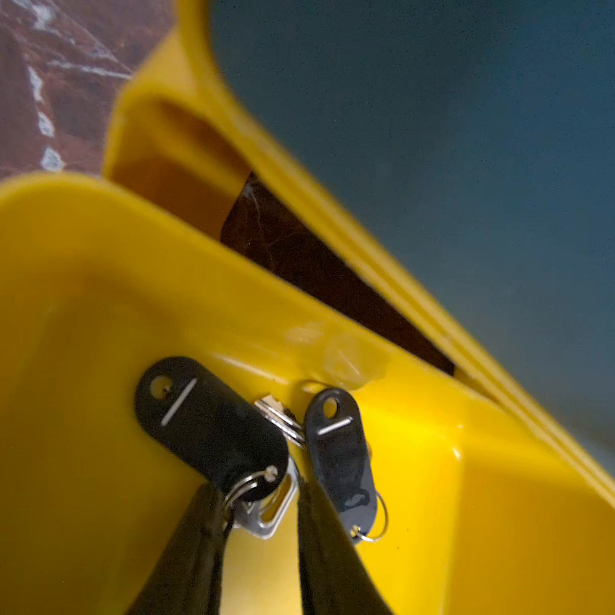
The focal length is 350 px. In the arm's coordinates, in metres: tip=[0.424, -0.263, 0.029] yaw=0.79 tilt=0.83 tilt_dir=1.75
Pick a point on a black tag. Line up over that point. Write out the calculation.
Black tag: pixel (191, 413)
Going straight down, the gripper lands at: (242, 490)
Gap right in the picture ~ -0.017 m
Gap up in the picture ~ 0.023 m
Picture right, in the arm's axes = (cos(yaw), sin(yaw)) = (cos(0.79), sin(0.79)) = (0.704, 0.710)
Picture up, in the arm's axes = (-sin(yaw), cos(yaw)) = (-0.710, 0.704)
Move = gap right * picture right + gap up * picture up = -0.017 * (0.704, 0.710) + 0.023 * (-0.710, 0.704) = (-0.028, 0.004) m
New position = tip + move = (0.424, -0.263) + (-0.028, 0.004) = (0.396, -0.259) m
Length of the move = sqrt((-0.028)**2 + 0.004**2) = 0.028 m
Lined up to begin with (within 0.02 m)? 0.028 >= 0.02, so no
